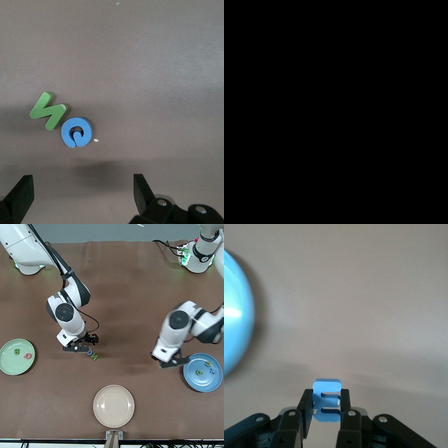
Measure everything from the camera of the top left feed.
Teleop here, how wide is the round blue letter at (75, 132) so I can set the jaws? [inches] Reply in plain English. -> That'd be about 1.3 inches.
Need depth of the round blue letter at (75, 132) from the camera. [inches] Reply in plain English. -> The depth is 7.4 inches.
